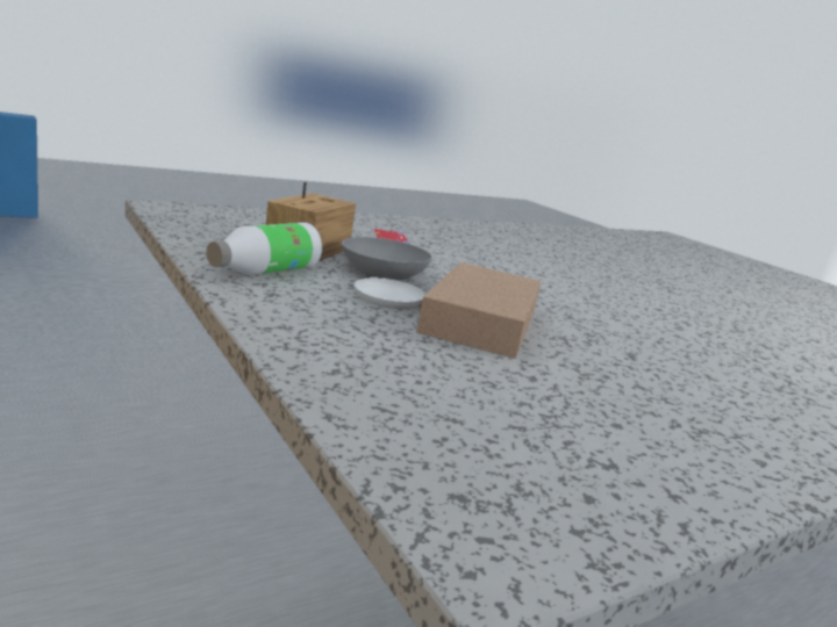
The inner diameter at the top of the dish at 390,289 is 3 in.
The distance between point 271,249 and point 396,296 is 6 in.
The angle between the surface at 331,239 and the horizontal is 90°.
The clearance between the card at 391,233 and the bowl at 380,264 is 5 in.
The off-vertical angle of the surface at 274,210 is 0°.
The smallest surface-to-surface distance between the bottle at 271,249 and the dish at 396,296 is 3 in.
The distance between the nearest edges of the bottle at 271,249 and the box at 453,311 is 7 in.
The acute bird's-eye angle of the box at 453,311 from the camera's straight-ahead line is 12°.
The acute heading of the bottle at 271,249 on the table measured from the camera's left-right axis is 53°.
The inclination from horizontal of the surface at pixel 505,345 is 90°.
